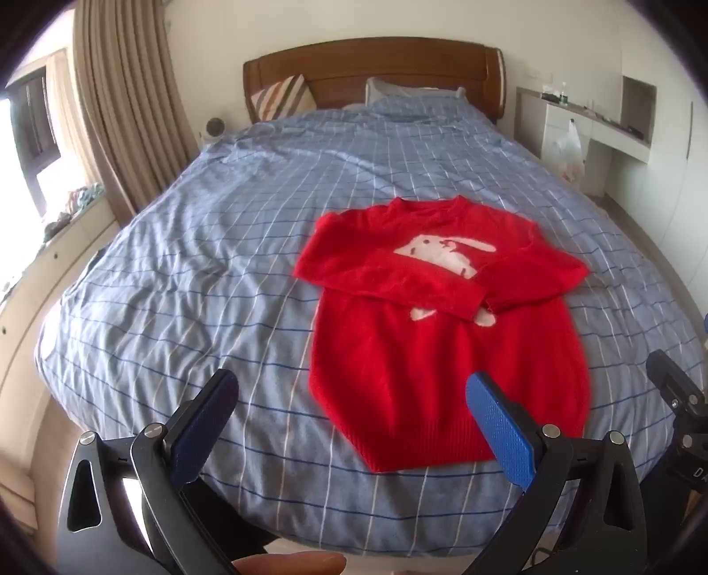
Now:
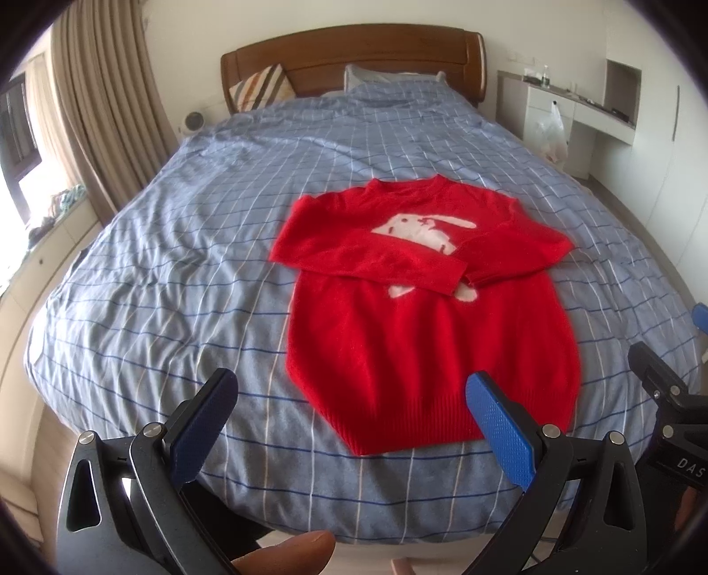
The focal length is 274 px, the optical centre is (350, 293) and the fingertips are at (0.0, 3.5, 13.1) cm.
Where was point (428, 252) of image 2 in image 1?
[449, 275]
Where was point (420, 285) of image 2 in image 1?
[441, 309]
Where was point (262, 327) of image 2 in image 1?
[284, 343]
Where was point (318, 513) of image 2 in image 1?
[331, 525]
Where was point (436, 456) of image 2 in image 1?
[448, 475]
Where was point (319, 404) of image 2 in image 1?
[340, 422]
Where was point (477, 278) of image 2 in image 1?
[496, 303]
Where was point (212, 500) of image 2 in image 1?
[224, 507]
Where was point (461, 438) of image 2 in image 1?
[473, 458]
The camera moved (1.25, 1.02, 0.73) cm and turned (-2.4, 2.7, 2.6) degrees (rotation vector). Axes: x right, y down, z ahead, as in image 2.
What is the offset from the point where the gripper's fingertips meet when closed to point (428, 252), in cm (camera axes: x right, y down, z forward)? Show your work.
Match in image 1: (449, 275)
Lens distortion: small
With the camera's turn undone = (449, 275) rotated by (2.4, -2.7, -2.6) degrees = (434, 260)
Shift in y = 260 - 252 = 8 px, too small to triangulate
Estimated depth ~ 34.3 cm
Right of the camera ~ 10.0 cm
Down from the camera ~ -5.4 cm
From the fingertips = (right, down, depth) - fingertips = (10.0, -5.4, 34.3) - (0.0, 3.5, 13.1) = (10.0, -8.9, 21.2) cm
Between the fingers? no
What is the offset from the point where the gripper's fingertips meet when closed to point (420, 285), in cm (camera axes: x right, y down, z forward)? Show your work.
Match in image 1: (441, 309)
Lens distortion: small
With the camera's turn undone = (441, 309) rotated by (2.4, -2.7, -2.6) degrees = (427, 294)
Shift in y = 294 - 285 = 9 px, too small to triangulate
Estimated depth ~ 30.7 cm
Right of the camera = (x - centre x) * depth / focal length = (420 - 350) * 30.7 / 274 = 7.8 cm
Down from the camera = (y - centre y) * depth / focal length = (285 - 293) * 30.7 / 274 = -0.9 cm
From the fingertips = (right, down, depth) - fingertips = (7.8, -0.9, 30.7) - (0.0, 3.5, 13.1) = (7.8, -4.4, 17.6) cm
Between the fingers? no
